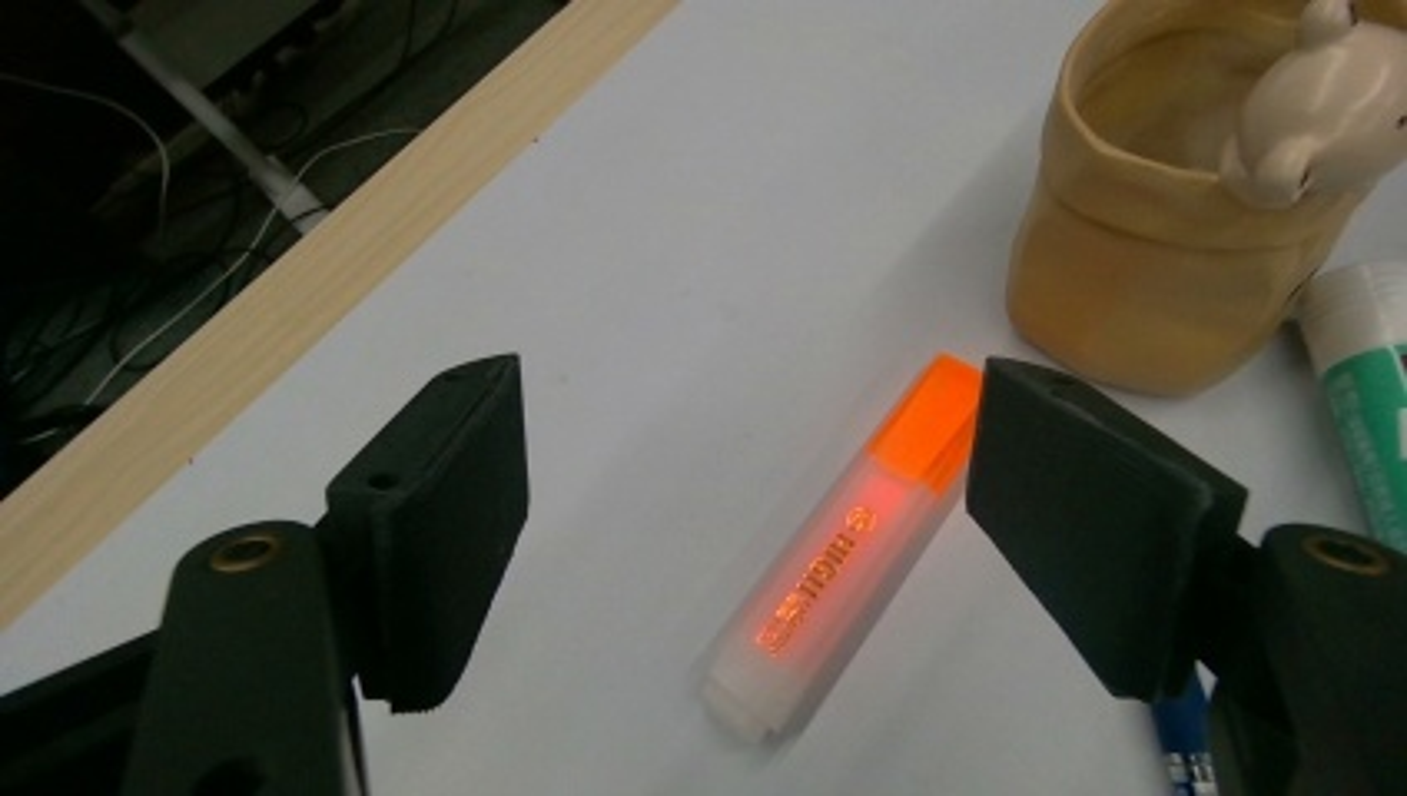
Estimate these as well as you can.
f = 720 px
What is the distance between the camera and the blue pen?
roughly 159 mm
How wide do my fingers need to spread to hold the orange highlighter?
roughly 31 mm
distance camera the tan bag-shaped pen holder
roughly 166 mm
